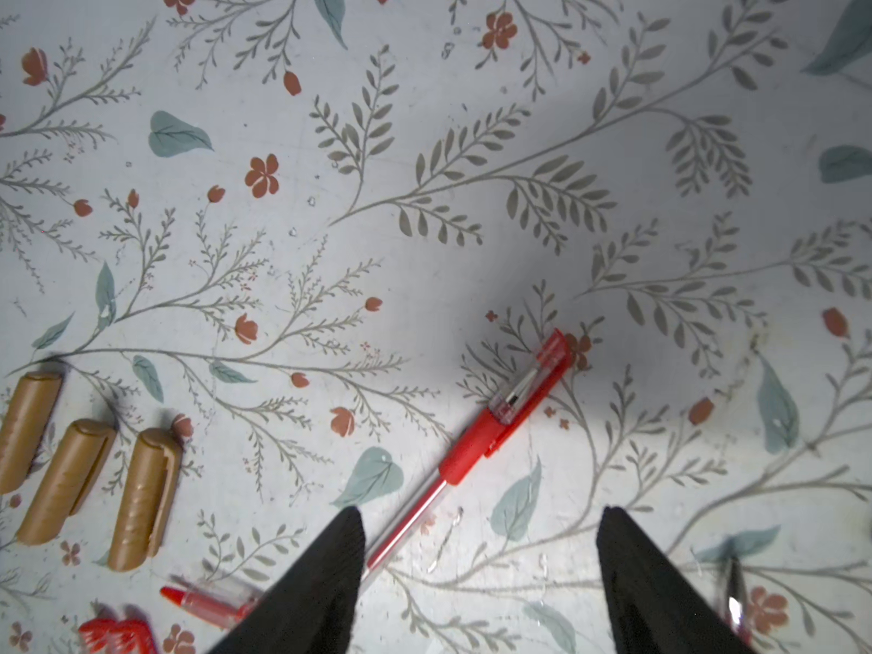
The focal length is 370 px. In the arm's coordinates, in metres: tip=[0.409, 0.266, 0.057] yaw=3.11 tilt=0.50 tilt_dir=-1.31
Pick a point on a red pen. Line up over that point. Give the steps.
Red pen: pixel (515, 400)
Spot straight below the gripper: (507, 464)
Gap right in the picture ≈ 0.003 m
Gap up in the picture ≈ 0.024 m
Picture right, in the arm's axes = (cos(yaw), sin(yaw)) = (cos(3.11), sin(3.11)) = (-1.000, 0.032)
Picture up, in the arm's axes = (-sin(yaw), cos(yaw)) = (-0.032, -1.000)
Move = gap right * picture right + gap up * picture up = 0.003 * (-1.000, 0.032) + 0.024 * (-0.032, -1.000) = (-0.004, -0.024) m
New position = tip + move = (0.409, 0.266) + (-0.004, -0.024) = (0.405, 0.242) m
Distance to move = sqrt((-0.004)^2 + (-0.024)^2) = 0.024 m
Lined up to begin with (within 0.02 m)? 0.024 >= 0.02, so no
